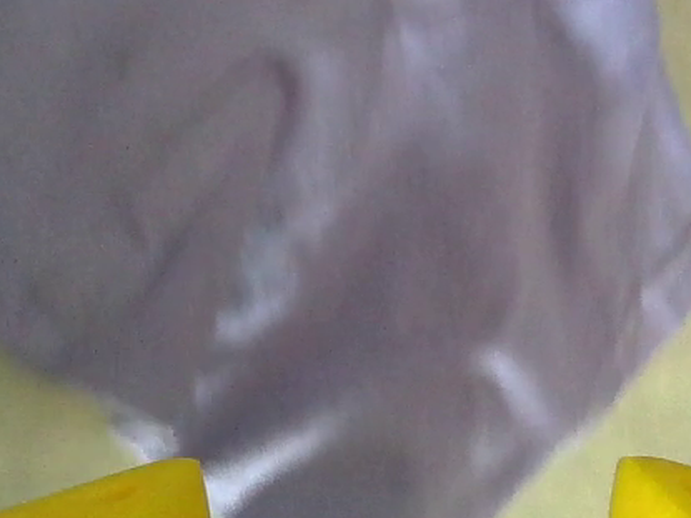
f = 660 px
(1) Which is closer to the camera if you compare the spot at column 631, row 425 and the spot at column 80, row 370?
Solution: the spot at column 80, row 370
(2) What's the straight distance from the spot at column 80, row 370 over to the spot at column 631, row 425? A rough figure will do.
Solution: 6 inches
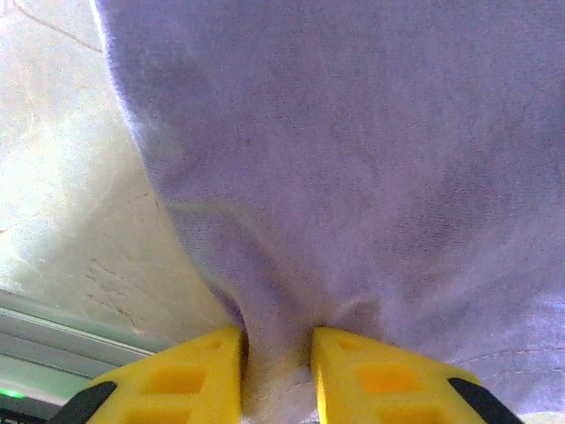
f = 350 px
(3) Which is closer to the camera if you compare the spot at column 478, row 338 and the spot at column 336, row 372?
Solution: the spot at column 336, row 372
(4) What's the straight distance from the spot at column 478, row 338 over to the spot at column 218, row 321? A rough figure will do.
Solution: 3 inches
